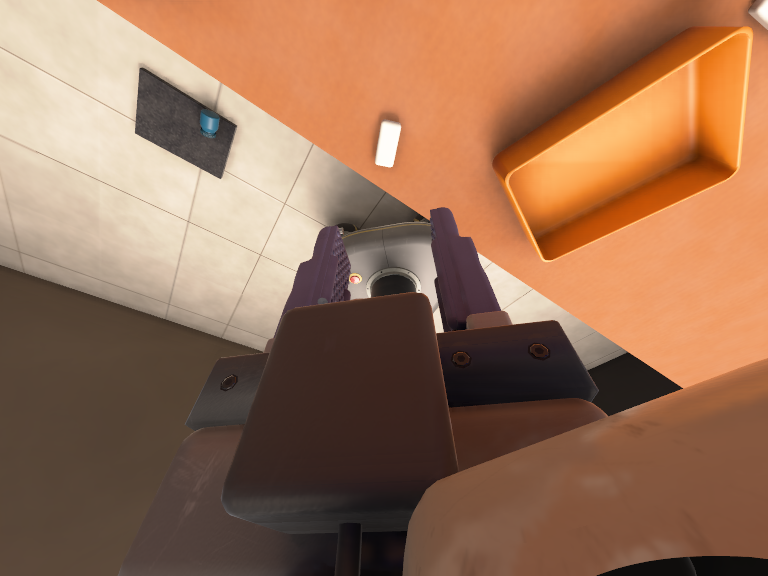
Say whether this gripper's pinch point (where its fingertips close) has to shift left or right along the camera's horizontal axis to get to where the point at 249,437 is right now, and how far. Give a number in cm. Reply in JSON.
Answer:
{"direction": "left", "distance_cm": 2.1}

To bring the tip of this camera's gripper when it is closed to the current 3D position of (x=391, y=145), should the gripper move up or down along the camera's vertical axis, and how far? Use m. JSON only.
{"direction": "up", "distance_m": 0.102}

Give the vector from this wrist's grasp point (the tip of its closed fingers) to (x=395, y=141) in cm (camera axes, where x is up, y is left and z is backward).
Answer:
(10.4, -0.8, -9.7)

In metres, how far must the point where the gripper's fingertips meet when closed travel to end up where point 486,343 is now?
0.098

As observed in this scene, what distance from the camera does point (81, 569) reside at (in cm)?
92.4

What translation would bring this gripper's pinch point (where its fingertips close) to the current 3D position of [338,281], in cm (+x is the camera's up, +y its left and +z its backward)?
(-2.4, 2.4, 1.9)

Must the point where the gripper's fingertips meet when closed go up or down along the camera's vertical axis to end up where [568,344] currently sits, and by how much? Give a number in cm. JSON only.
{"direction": "down", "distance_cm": 4.0}

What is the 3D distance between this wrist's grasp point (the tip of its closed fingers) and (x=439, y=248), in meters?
0.044

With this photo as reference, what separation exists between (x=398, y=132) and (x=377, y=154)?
1.03 inches

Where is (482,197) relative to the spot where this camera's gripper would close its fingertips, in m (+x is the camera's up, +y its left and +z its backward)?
(0.069, -0.102, -0.142)

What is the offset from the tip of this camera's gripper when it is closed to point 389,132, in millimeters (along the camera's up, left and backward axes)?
(109, -3, -92)

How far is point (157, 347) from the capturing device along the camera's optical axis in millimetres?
1430

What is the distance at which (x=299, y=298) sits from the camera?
0.361 ft

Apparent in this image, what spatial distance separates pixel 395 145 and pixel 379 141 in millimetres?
15

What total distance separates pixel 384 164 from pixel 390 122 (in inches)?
1.38

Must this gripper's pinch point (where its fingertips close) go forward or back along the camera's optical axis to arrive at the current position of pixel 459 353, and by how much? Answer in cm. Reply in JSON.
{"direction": "back", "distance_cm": 8.7}

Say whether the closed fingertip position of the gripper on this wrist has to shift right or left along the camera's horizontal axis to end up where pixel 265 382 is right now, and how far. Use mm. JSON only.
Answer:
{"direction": "left", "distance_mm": 22}

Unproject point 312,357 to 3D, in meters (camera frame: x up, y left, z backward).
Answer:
(-0.012, 0.012, -0.049)

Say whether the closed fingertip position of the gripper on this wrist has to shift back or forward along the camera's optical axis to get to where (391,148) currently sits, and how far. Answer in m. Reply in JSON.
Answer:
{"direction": "forward", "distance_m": 0.101}

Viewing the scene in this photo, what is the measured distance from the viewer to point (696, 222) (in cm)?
31.8
